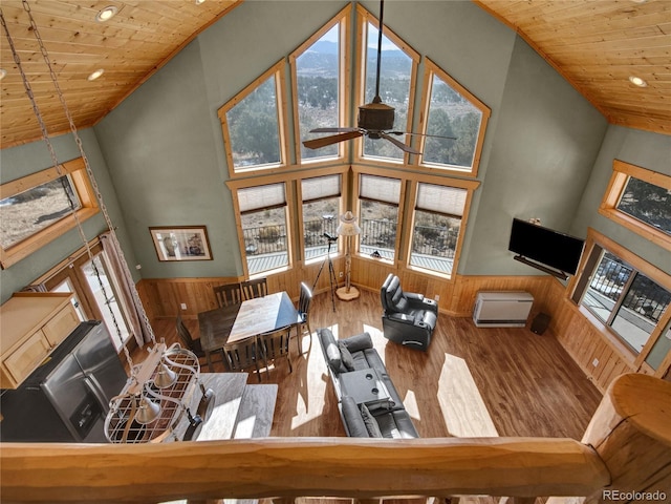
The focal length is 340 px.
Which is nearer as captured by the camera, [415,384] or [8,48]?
[8,48]

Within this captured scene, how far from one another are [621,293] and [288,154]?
5.50 m

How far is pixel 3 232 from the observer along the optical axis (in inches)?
148

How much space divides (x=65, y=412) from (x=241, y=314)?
230 cm

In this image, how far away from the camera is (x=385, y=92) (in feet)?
19.4

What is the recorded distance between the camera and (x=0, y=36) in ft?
7.74

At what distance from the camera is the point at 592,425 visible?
71 cm

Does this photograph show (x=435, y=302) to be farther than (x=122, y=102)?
Yes

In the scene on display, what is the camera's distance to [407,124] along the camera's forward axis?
586 cm

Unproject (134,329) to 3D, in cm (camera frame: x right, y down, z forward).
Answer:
(-341, 131, 578)

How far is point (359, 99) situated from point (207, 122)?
263 cm

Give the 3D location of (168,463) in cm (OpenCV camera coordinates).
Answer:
(-32, 40, 65)

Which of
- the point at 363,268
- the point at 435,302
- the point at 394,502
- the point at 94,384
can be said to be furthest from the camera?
the point at 363,268

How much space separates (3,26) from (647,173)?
22.0ft

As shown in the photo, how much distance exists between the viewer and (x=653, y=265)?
4.37 metres

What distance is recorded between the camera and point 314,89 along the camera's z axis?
5.82 meters

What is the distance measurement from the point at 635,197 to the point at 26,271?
7.91 meters

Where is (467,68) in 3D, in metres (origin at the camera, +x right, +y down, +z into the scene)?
(1.95, -2.71, 5.05)

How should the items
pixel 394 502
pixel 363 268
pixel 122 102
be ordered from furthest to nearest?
pixel 363 268
pixel 122 102
pixel 394 502

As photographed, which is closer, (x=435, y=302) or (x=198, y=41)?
(x=198, y=41)

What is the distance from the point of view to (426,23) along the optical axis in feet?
16.8

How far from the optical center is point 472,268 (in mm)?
6223

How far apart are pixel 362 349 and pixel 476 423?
182 cm
